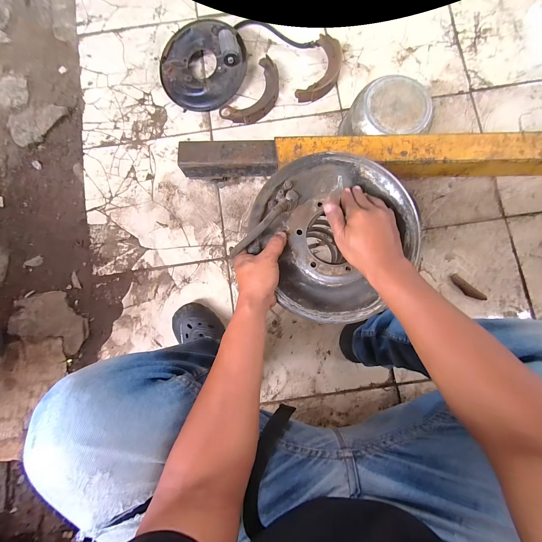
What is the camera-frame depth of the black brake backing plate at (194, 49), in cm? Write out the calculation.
Opposite edges: (204, 18), (204, 112)
Physical size across the line of sight ≈ 27.9 cm
Apparent size = 112 - 18 = 94 px
Focal length ≈ 250 px
Depth = focal length × physical size / apparent size = 250 × 27.9 / 94 = 74.2 cm
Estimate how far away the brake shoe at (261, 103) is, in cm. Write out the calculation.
Opposite edges: (271, 60), (224, 119)
Physical size across the line of sight ≈ 23.2 cm
Apparent size = √((271 - 224)² + (119 - 60)²) = 75 px
Depth = focal length × physical size / apparent size = 250 × 23.2 / 75 = 77.3 cm
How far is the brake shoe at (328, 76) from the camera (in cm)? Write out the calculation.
Opposite edges: (329, 35), (300, 102)
Physical size across the line of sight ≈ 22.4 cm
Apparent size = √((329 - 300)² + (102 - 35)²) = 73 px
Depth = focal length × physical size / apparent size = 250 × 22.4 / 73 = 76.7 cm
